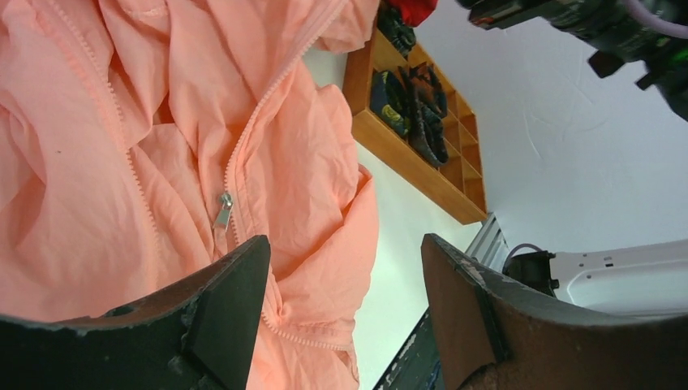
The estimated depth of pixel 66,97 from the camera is 0.181 m.
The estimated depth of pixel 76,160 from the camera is 0.174 m.
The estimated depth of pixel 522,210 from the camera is 0.778 m.
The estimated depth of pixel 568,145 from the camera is 0.691 m.
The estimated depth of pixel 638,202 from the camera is 0.658 m.
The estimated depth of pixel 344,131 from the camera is 0.298 m.
